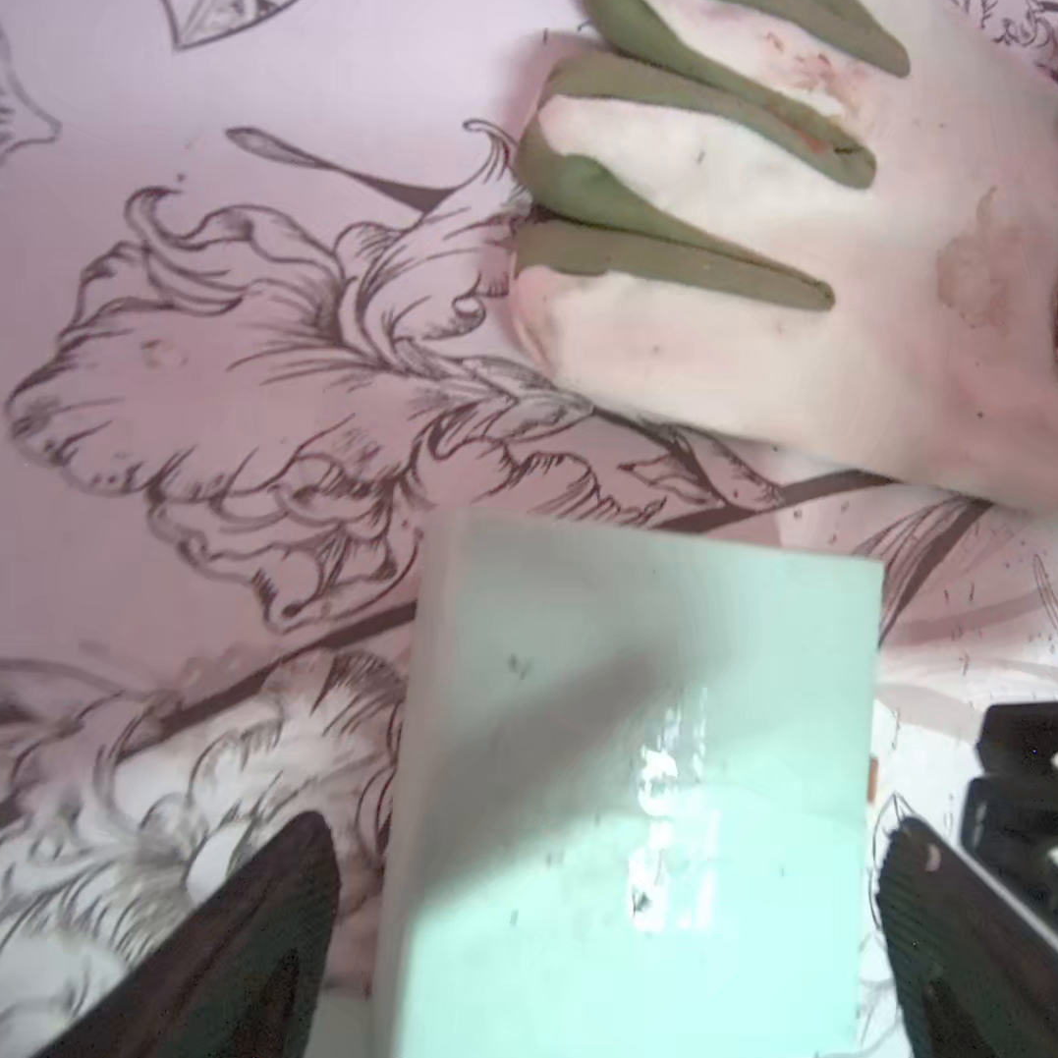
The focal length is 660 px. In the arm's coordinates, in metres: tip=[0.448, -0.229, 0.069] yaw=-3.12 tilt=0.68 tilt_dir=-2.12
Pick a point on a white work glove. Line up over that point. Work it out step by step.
White work glove: pixel (844, 186)
Where the gripper would land: (564, 803)
Offset right in the picture ≈ 0.082 m
Offset up in the picture ≈ 0.129 m
Picture right, in the arm's axes = (cos(yaw), sin(yaw)) = (cos(-3.12), sin(-3.12)) = (-1.000, -0.022)
Picture up, in the arm's axes = (-sin(yaw), cos(yaw)) = (0.022, -1.000)
Move = offset right · picture right + offset up · picture up = 0.082 · (-1.000, -0.022) + 0.129 · (0.022, -1.000) = (-0.079, -0.131) m
Goal = tip + move = (0.448, -0.229) + (-0.079, -0.131) = (0.369, -0.360) m
Length of the move = √((-0.079)² + (-0.131)²) = 0.153 m
Already lined up (within 0.02 m)? 0.153 ≥ 0.02, so no
